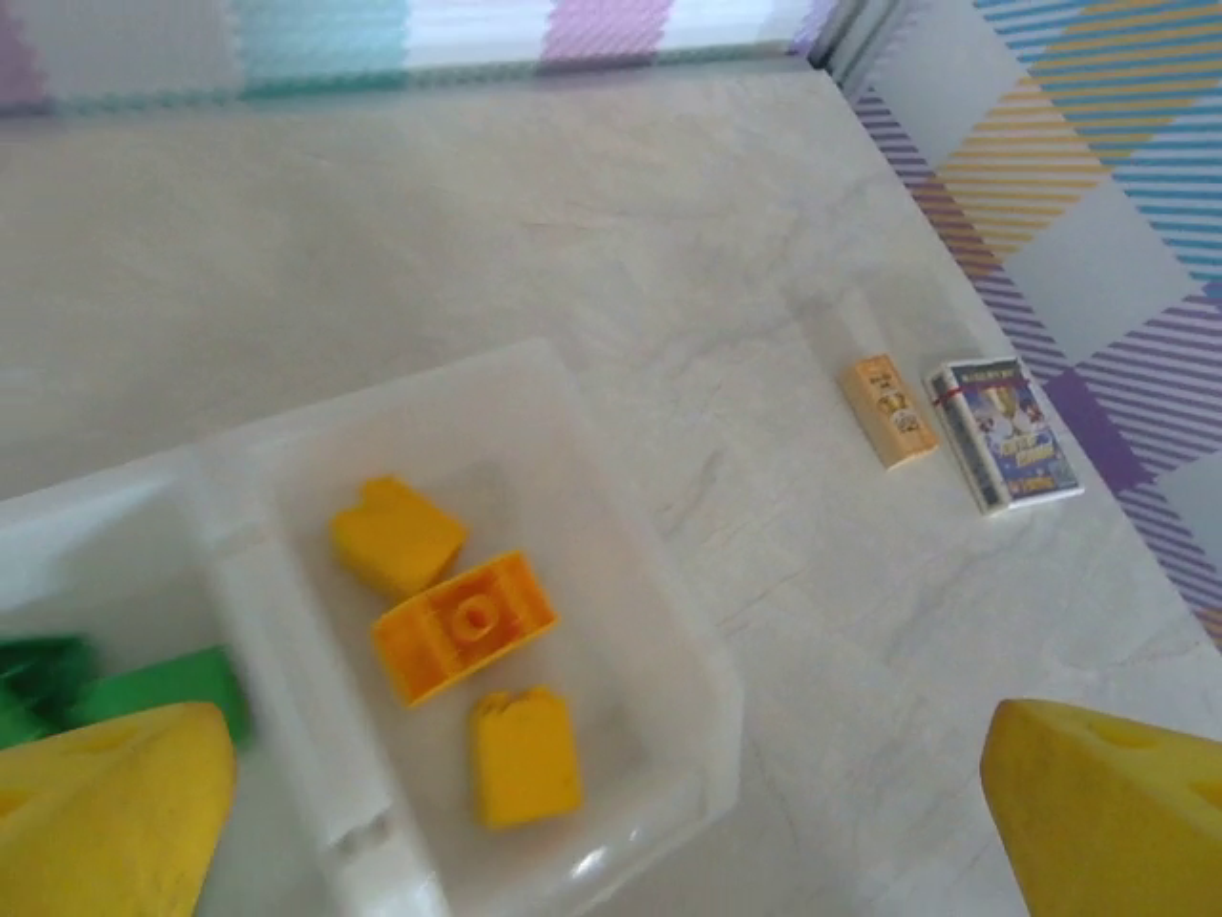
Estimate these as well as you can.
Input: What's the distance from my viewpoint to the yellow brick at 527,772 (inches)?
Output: Approximately 9.9 in.
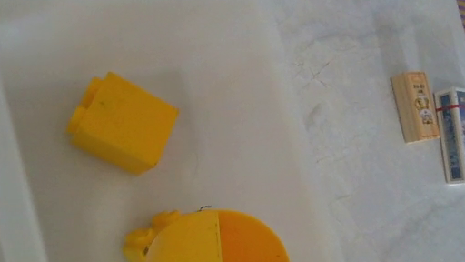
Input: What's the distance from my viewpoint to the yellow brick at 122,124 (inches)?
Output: Approximately 6.3 in.
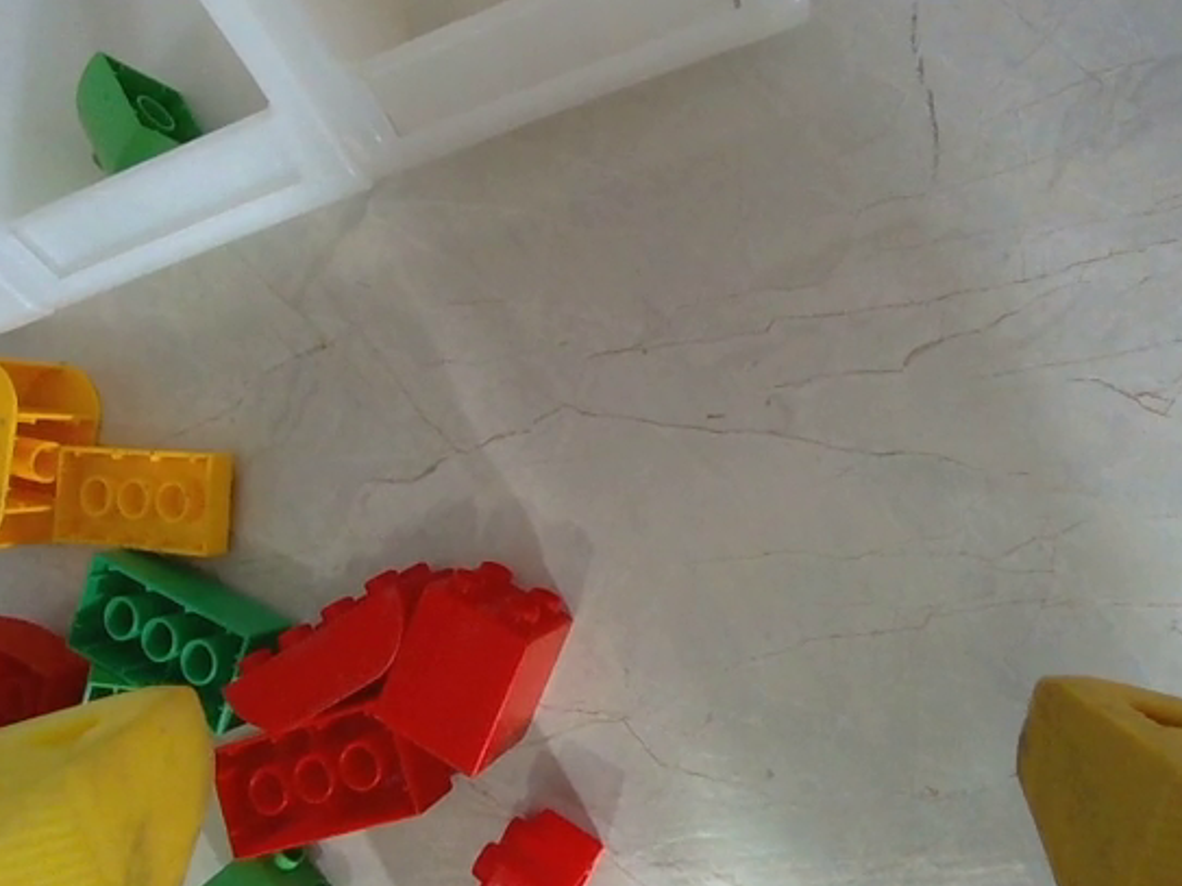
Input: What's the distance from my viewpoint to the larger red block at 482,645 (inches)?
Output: Approximately 8.3 in.
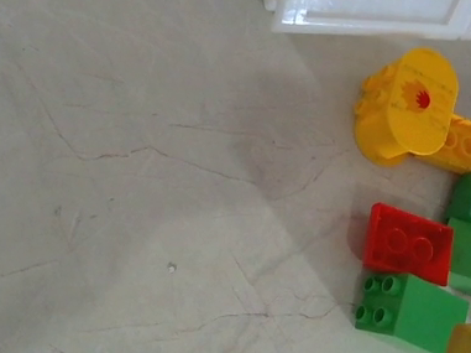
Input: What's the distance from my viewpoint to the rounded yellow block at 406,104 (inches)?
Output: Approximately 10.1 in.
